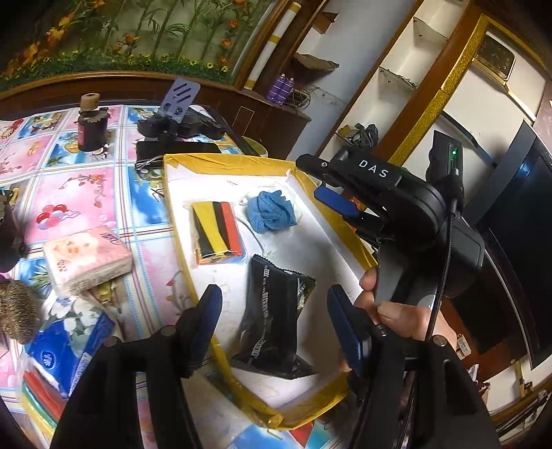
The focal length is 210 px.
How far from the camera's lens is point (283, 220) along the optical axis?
0.254 meters

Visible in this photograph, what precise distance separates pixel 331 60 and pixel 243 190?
166.4 cm

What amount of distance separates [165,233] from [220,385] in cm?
16.6

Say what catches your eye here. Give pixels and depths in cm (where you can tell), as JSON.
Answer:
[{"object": "pink-and-blue picture cloth", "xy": [79, 193]}, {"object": "black pouch", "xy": [273, 314], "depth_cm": 16.4}, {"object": "blue knit cloth", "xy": [271, 216], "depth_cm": 24.7}, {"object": "white tray", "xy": [321, 242], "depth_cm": 31.5}]

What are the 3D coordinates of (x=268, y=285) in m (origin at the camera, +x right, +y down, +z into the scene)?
(-0.005, 0.048, 0.188)

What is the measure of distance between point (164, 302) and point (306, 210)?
26.4cm

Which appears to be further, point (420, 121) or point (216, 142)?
point (420, 121)

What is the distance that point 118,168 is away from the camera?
9.40 inches

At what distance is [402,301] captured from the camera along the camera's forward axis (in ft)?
0.397

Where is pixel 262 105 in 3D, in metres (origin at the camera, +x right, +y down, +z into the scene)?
(-0.085, -0.838, 1.223)

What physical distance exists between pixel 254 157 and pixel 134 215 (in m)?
0.205

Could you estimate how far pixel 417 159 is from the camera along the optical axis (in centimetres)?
95.6

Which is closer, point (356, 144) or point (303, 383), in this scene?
point (303, 383)

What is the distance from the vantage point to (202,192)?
11.02 inches

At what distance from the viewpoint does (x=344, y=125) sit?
109.8 centimetres

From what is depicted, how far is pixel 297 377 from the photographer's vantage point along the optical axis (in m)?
0.129

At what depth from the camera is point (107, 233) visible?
14.9cm

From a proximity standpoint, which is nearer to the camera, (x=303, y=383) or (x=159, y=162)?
(x=303, y=383)
